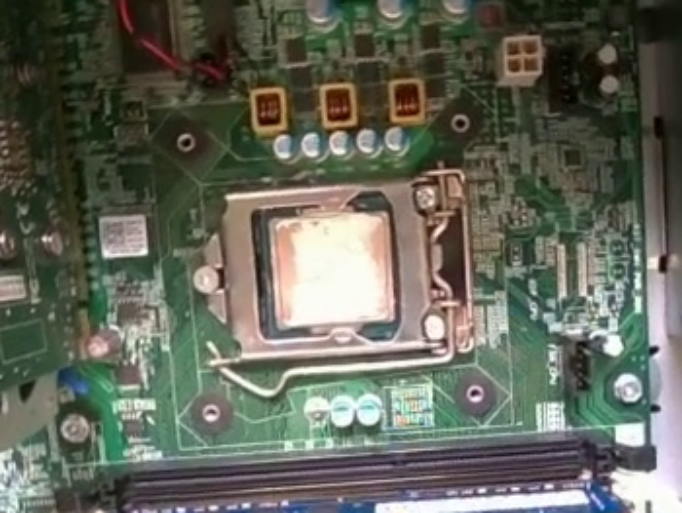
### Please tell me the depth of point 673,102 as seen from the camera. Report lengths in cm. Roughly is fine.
22 centimetres

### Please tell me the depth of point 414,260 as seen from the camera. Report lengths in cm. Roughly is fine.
21 centimetres

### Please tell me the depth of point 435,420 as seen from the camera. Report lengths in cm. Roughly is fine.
21 centimetres

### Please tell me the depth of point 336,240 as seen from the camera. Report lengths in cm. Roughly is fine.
21 centimetres

